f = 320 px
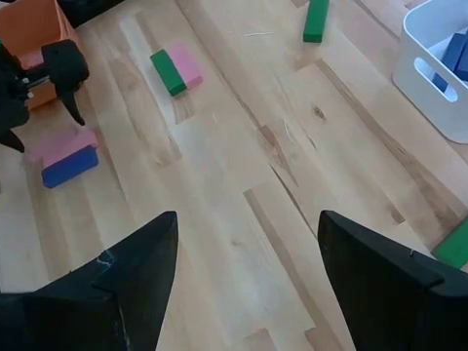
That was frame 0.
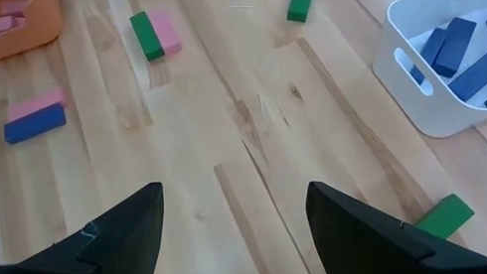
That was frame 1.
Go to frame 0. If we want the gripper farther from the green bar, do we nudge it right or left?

left

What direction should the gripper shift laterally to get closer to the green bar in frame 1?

left

